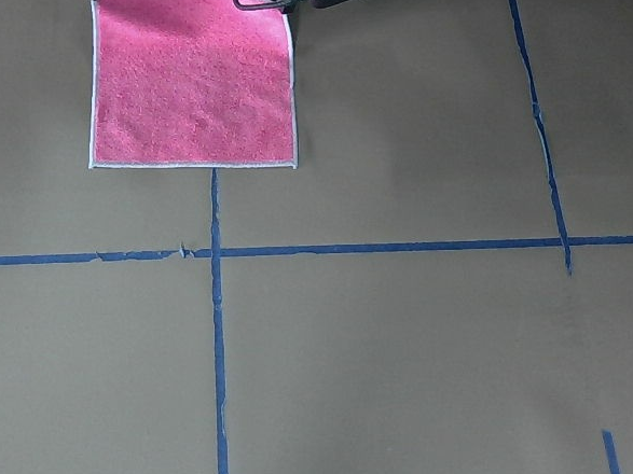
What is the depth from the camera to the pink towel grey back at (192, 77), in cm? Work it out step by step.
Actual span ≈ 24.9 cm
Edges: (92, 77), (293, 77)
Span in the image = 293 - 92 = 201 px
Focal length ≈ 740 px
Depth = focal length · actual span / span in the image = 740 · 24.9 / 201 = 91.7 cm
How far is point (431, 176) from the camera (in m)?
0.885
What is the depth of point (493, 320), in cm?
81.4
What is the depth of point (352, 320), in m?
0.810
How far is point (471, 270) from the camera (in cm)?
83.9
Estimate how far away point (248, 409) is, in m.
0.768
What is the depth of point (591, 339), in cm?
81.0
